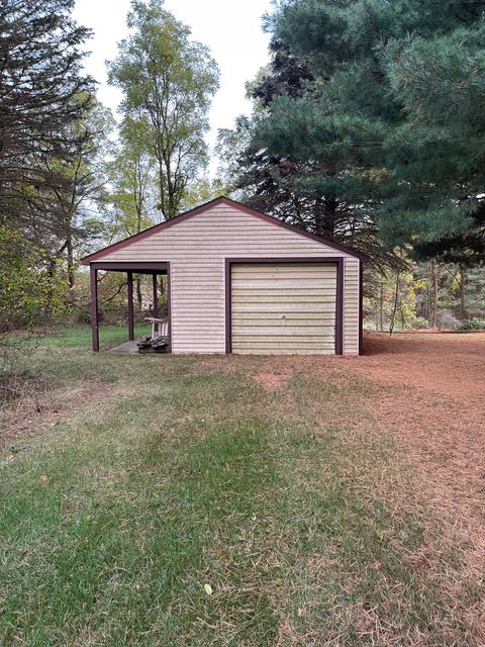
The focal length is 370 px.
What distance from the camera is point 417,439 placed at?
11.2 feet

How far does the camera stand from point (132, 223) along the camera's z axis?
20078 millimetres

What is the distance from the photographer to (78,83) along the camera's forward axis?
12.2 metres

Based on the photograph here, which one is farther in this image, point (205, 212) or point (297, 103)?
point (205, 212)

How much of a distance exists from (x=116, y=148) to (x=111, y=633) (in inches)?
822

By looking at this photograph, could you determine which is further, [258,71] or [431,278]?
[431,278]

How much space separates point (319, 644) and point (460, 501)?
4.79 ft

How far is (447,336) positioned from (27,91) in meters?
16.0

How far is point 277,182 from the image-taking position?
11.6 m

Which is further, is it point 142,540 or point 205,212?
point 205,212

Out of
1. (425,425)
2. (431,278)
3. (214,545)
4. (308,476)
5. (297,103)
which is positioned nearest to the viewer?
(214,545)

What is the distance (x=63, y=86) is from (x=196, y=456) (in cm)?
1369

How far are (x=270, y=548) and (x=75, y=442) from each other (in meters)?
2.21

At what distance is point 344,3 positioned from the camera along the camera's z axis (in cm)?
553

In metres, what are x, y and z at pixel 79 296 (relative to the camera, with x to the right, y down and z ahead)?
(-6.03, -0.99, 13.55)

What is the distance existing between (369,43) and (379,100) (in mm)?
805

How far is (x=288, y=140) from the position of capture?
5.65m

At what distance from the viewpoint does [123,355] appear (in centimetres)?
846

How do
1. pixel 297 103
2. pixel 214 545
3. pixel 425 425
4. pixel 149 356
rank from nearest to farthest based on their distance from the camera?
1. pixel 214 545
2. pixel 425 425
3. pixel 297 103
4. pixel 149 356

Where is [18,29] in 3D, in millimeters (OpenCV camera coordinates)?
(-6445, -8453, 10562)

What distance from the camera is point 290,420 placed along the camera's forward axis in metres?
3.89

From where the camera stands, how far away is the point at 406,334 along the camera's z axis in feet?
47.5

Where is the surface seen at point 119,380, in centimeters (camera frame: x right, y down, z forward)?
(-197, 92, 589)
